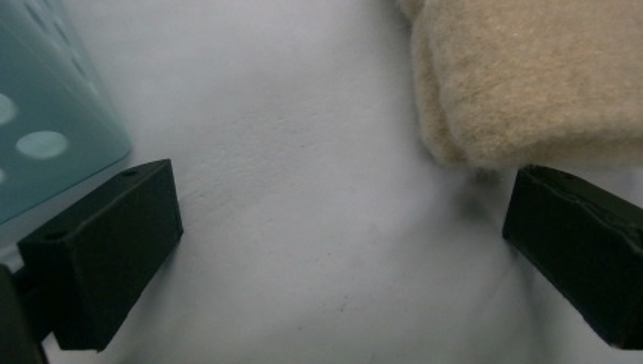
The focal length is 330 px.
**Question:** The spot at pixel (551, 217) or the spot at pixel (279, 146), which one's closer?
**Answer:** the spot at pixel (551, 217)

**Question:** Of the spot at pixel (213, 226) and the spot at pixel (153, 226), which has the smaller depth?
**Answer:** the spot at pixel (153, 226)

**Question:** So how far away from us is the spot at pixel (484, 102) in this picture?
**Answer:** 8.2 centimeters

**Question:** Report the point-to-point distance between the fuzzy beige cuff at (531, 75) and the spot at pixel (213, 226).
**Answer:** 9.3 centimeters

**Question:** If you measured straight from the spot at pixel (484, 102) to the spot at pixel (616, 213) with a ruler, what would you get?
**Answer:** 3.6 centimeters

**Question:** Which sits further from the lens, the spot at pixel (222, 167) or the fuzzy beige cuff at (531, 75)?
**Answer:** the spot at pixel (222, 167)

